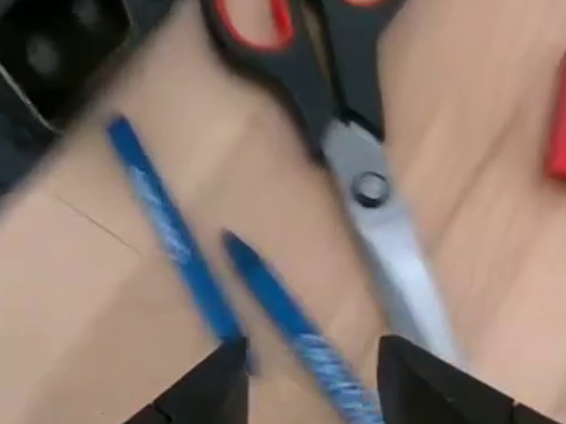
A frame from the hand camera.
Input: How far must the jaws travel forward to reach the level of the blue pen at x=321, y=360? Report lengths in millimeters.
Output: 30 millimeters.
